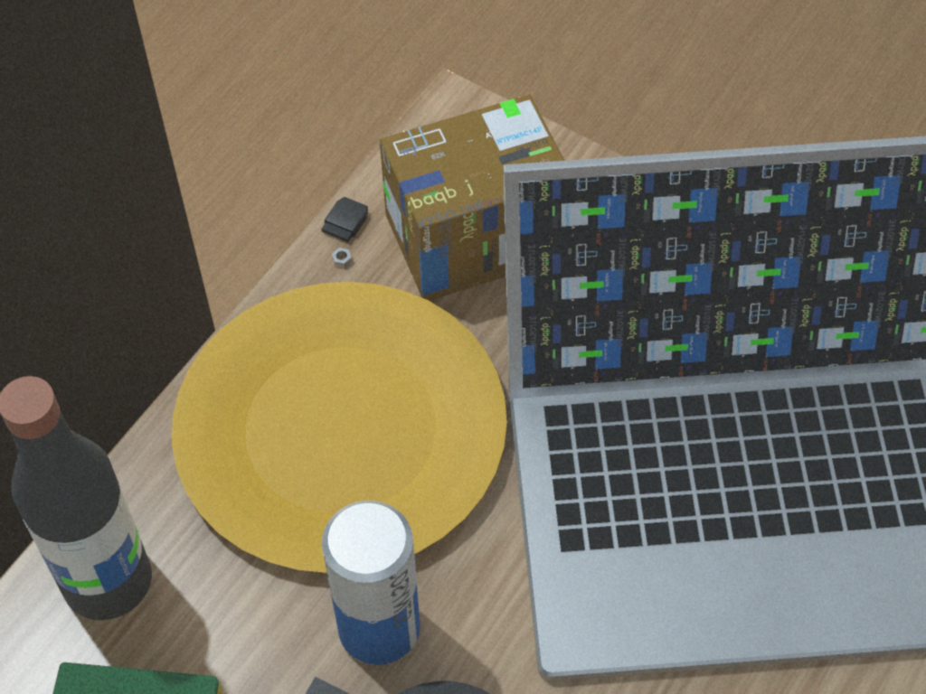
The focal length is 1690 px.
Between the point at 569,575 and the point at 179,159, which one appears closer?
the point at 569,575

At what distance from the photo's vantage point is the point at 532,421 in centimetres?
116.5

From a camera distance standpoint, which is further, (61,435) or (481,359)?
(481,359)

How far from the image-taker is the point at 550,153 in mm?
1189

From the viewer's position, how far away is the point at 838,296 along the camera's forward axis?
1.14 meters

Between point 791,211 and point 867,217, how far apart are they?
5.1 centimetres

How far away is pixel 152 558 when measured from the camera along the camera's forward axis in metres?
1.13

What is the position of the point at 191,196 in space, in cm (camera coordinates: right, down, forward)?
(-38.2, -21.2, 238.5)

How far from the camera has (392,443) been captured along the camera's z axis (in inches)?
45.90

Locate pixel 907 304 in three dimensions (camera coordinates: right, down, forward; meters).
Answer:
(0.300, -0.029, 1.145)

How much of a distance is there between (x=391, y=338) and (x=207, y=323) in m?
0.86

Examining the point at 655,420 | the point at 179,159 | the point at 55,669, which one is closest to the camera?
the point at 55,669

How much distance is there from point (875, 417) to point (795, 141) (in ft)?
4.33

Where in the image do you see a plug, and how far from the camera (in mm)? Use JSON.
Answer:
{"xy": [345, 219], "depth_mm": 1264}

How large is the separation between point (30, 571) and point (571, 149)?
1.680ft

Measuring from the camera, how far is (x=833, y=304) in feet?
3.74

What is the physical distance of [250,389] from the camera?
118.8 centimetres

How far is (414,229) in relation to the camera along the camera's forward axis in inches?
46.30

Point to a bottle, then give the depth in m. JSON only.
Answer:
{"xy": [73, 506], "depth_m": 0.980}
